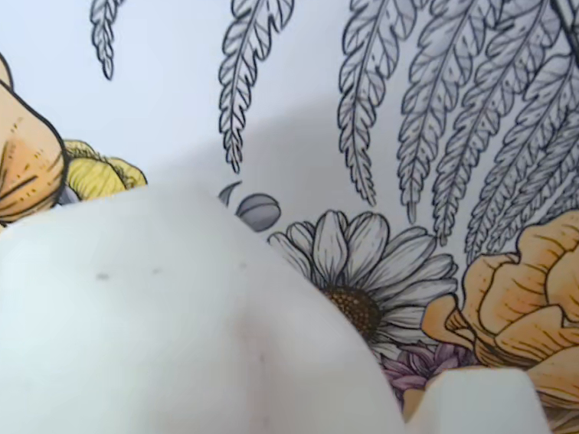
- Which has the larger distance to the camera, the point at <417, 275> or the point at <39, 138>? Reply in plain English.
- The point at <417, 275> is deeper.
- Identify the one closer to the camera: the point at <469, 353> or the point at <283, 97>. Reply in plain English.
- It's the point at <283, 97>.
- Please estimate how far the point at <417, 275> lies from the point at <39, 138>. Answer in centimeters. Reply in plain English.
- About 19.9 centimetres, straight-line.
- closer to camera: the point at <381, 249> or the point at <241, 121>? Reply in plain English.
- The point at <241, 121>, by the look of it.
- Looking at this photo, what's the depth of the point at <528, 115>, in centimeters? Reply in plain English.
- The point at <528, 115> sits about 24.8 centimetres away.
